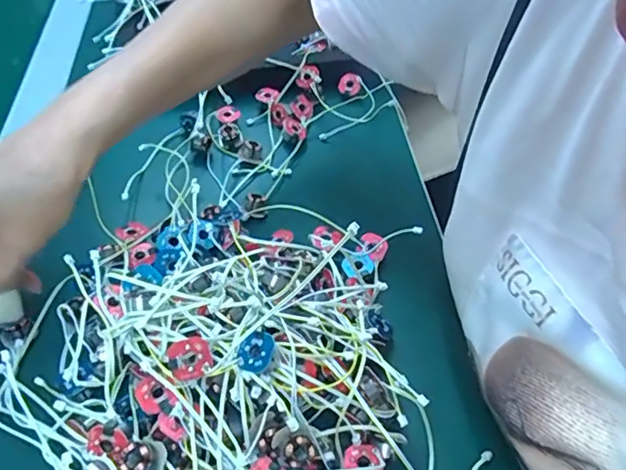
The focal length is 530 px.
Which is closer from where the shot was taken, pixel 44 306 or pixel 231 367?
pixel 231 367

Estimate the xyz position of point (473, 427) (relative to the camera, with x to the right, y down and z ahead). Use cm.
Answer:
(9.0, 10.7, 29.5)

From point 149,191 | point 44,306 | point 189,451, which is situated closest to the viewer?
point 189,451

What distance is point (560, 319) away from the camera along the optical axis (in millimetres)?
214

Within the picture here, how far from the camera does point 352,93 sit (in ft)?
1.585

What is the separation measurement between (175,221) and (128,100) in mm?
89

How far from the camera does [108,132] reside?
0.948ft

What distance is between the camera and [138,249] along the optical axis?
34.8cm

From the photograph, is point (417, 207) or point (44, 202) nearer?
point (44, 202)

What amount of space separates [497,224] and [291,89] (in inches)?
10.85

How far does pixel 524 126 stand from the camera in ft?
0.732

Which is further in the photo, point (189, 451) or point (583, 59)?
point (189, 451)

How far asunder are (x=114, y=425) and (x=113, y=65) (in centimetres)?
19.5

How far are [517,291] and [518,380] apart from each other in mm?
42

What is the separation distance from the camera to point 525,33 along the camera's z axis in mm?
217

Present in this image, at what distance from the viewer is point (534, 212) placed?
0.227m

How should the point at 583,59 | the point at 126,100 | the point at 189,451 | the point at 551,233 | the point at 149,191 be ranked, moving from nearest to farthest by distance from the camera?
the point at 583,59 → the point at 551,233 → the point at 189,451 → the point at 126,100 → the point at 149,191

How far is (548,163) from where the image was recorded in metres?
0.217

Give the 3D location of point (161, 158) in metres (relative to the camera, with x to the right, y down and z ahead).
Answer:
(-0.119, -0.060, 0.415)

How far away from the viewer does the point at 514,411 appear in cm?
23.9

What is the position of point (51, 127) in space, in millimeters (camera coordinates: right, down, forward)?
(-135, -56, 274)

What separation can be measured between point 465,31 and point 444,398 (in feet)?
0.654

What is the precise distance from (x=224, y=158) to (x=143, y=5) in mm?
215
